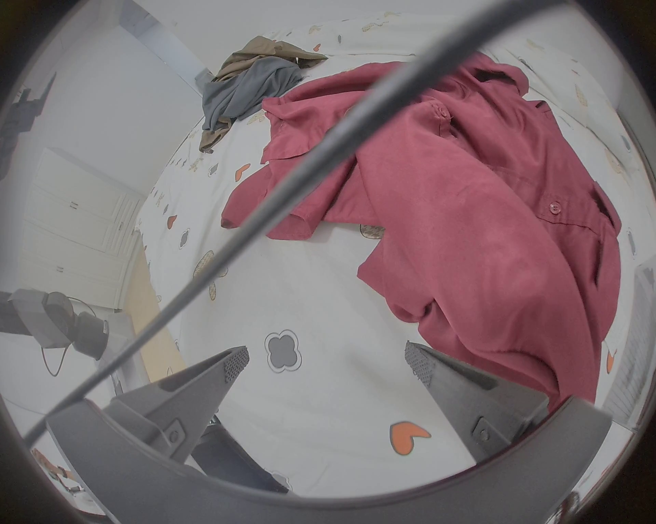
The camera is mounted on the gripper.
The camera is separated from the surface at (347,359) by 14.5 cm.
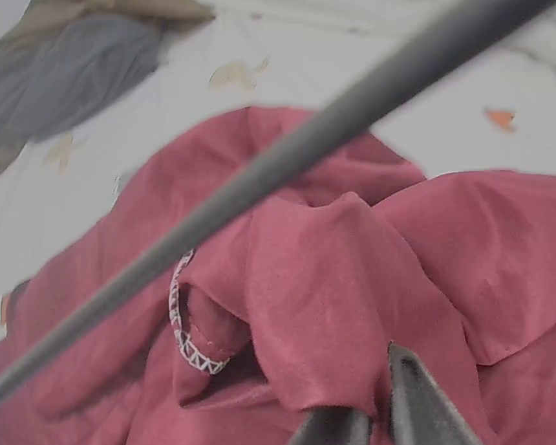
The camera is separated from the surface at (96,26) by 42.8 cm.
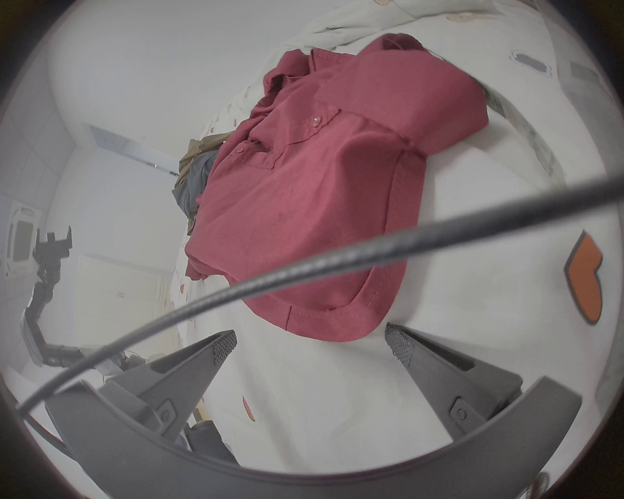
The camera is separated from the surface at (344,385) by 8.2 cm.
